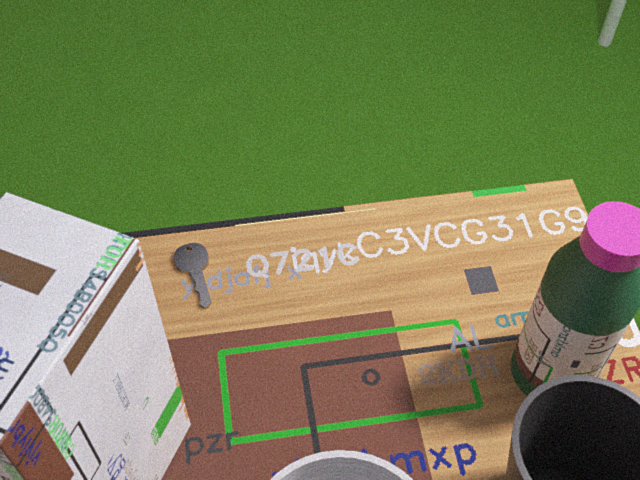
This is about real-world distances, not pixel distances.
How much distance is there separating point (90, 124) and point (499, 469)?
4.672 ft

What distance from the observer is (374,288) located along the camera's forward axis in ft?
1.696

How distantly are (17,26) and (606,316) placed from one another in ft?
5.816

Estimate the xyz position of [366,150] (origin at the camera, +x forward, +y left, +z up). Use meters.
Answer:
(1.673, -0.092, 0.177)

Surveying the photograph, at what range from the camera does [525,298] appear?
0.513 meters

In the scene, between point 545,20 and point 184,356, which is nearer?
point 184,356

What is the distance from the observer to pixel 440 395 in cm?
47.5

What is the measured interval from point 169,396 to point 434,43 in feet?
5.147

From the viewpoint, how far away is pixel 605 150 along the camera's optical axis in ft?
5.504

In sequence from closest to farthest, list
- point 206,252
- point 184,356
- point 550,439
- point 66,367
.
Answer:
point 66,367, point 550,439, point 184,356, point 206,252

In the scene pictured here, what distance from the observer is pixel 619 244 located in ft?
1.216

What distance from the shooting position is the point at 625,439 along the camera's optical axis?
398mm

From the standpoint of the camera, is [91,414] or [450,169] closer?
[91,414]

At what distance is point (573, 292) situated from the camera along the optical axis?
0.395m

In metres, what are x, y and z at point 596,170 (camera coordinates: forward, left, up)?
(1.646, -0.539, 0.136)

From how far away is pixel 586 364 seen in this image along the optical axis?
1.410ft

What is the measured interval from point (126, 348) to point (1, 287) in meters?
0.059
